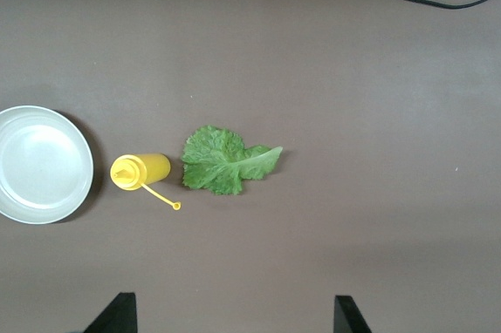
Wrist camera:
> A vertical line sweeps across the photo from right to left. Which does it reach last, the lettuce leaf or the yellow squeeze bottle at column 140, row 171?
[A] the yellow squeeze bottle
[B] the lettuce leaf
A
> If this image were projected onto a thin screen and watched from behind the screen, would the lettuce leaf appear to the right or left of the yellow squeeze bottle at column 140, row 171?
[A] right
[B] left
B
